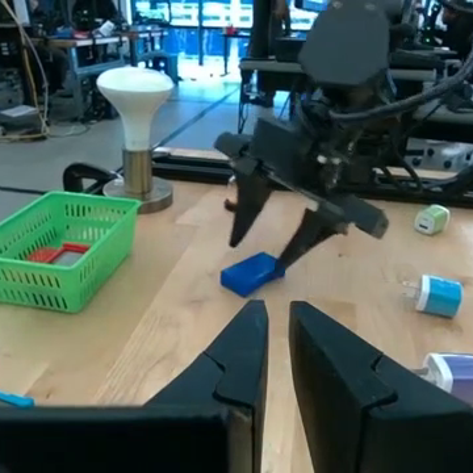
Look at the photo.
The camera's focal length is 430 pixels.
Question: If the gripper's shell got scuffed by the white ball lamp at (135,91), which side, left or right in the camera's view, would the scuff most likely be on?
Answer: left

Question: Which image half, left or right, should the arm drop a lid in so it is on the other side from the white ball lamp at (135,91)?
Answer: right

